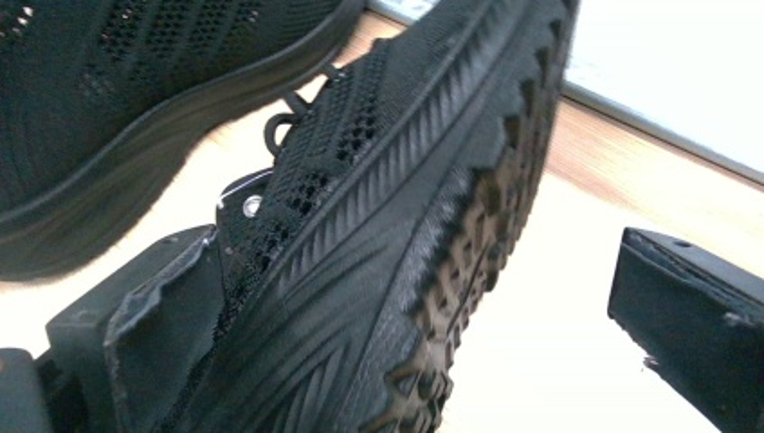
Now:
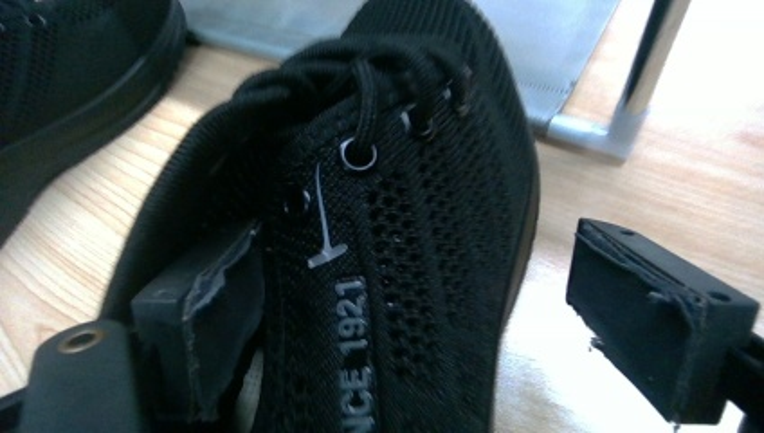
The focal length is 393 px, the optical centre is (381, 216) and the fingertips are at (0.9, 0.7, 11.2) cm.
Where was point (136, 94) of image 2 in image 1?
[319, 50]
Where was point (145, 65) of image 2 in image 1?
[330, 24]
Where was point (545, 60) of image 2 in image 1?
out of view
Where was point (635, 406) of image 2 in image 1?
out of view
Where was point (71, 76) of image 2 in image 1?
[272, 23]
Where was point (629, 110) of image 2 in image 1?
out of view
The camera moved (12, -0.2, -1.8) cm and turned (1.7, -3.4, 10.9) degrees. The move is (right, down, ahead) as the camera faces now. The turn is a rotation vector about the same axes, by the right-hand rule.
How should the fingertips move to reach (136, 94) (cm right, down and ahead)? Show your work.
Same point in image 1: (319, 50)
Lens distortion: small
Corrected for the turn = (319, 50) rotated by (-1.7, 3.4, -10.9) degrees = (315, 77)
Shift in x = 315 - 136 = 179 px
Pixels from centre = 315 - 381 = -66 px
Depth = (focal length × move right - pixels from centre × move ahead) / shift = (393 × 12 - (-66) × (-1.8)) / 179 = (4716 - 118.8) / 179 = 4597.2 / 179 = 25.7 cm
Right of the camera ≈ -16.2 cm
Down from the camera ≈ -8.0 cm
Offset = (right, down, depth) - fingertips = (-16.2, -8.0, 25.7) - (0.9, 0.7, 11.2) = (-17.1, -8.7, 14.5) cm
Would the fingertips close on that exact spot? no
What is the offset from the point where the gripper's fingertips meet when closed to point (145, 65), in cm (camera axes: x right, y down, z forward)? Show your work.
Same point in image 1: (330, 24)
Lens distortion: small
Corrected for the turn = (330, 24) rotated by (-1.7, 3.4, -10.9) degrees = (321, 50)
Shift in x = 321 - 145 = 176 px
Pixels from centre = 321 - 381 = -60 px
Depth = (focal length × move right - pixels from centre × move ahead) / shift = (393 × 12 - (-60) × (-1.8)) / 176 = (4716 - 108) / 176 = 4608 / 176 = 26.2 cm
Right of the camera ≈ -15.9 cm
Down from the camera ≈ -10.1 cm
Offset = (right, down, depth) - fingertips = (-15.9, -10.1, 26.2) - (0.9, 0.7, 11.2) = (-16.8, -10.8, 15.0) cm
Would the fingertips close on that exact spot? no
